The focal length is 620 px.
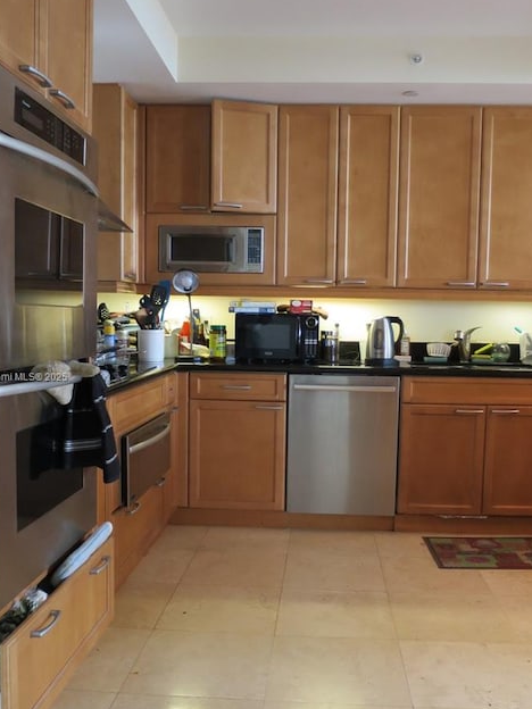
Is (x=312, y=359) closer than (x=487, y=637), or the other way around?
(x=487, y=637)

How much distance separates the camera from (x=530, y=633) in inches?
87.9

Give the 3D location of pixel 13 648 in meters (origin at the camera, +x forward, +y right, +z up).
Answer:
(1.32, -0.54, -0.62)

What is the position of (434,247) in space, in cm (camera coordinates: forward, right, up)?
(353, 95, 61)

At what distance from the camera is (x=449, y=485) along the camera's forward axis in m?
3.29

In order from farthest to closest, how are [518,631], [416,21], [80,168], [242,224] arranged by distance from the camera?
1. [242,224]
2. [416,21]
3. [518,631]
4. [80,168]

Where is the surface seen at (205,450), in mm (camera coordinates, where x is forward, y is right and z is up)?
(3354, -326, -518)

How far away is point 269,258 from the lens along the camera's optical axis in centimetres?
359

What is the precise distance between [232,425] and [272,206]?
1.25 metres

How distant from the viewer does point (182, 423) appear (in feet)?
11.0

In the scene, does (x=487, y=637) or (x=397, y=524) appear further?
(x=397, y=524)

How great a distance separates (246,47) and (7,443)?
2590 mm

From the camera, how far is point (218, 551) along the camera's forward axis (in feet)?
9.93

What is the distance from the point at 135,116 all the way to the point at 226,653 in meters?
2.81

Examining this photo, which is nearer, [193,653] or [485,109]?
[193,653]

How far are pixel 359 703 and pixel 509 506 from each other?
1829 mm

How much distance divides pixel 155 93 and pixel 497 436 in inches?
102

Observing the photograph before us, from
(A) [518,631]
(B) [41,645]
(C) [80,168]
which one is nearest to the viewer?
(B) [41,645]

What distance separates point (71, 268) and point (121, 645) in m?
1.27

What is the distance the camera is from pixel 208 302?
391cm

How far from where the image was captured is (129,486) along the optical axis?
245 cm

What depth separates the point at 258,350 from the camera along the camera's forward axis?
11.5 ft

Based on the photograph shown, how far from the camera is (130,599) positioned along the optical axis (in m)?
2.47
